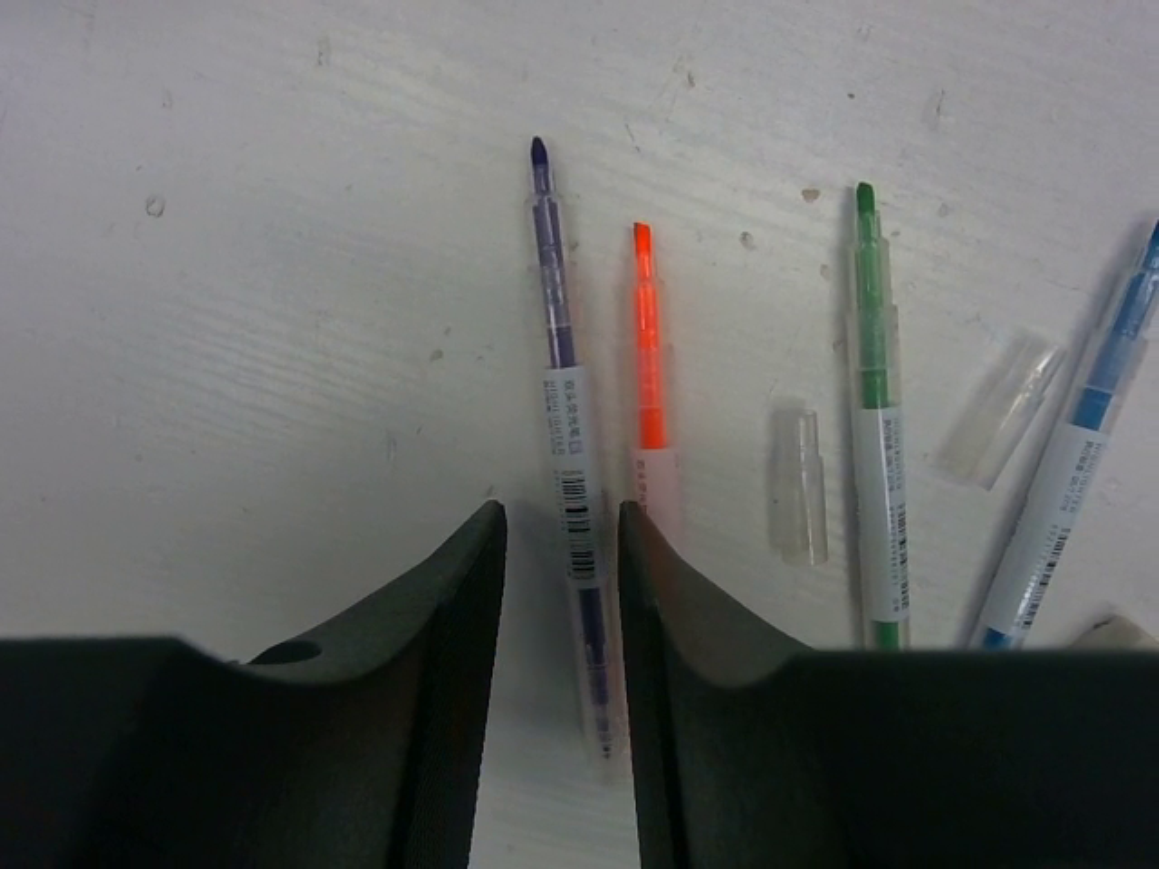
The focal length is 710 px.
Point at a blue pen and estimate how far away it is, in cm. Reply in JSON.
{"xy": [1076, 444], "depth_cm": 15.1}
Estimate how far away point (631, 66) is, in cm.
14.0
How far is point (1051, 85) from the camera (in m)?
0.140
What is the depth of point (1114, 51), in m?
0.139
